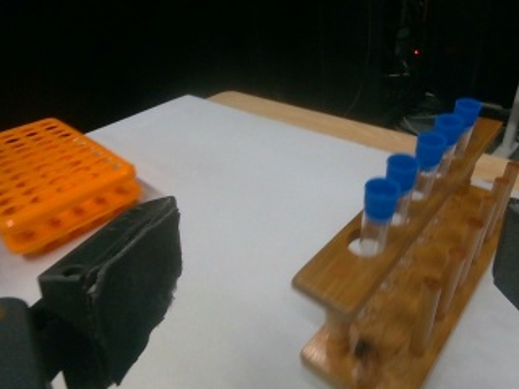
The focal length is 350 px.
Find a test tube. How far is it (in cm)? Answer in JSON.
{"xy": [381, 190], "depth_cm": 17.1}
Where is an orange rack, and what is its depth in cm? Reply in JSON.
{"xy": [47, 182], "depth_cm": 34.3}
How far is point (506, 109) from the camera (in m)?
1.964
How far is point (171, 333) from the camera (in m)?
0.252
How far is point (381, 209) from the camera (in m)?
0.162
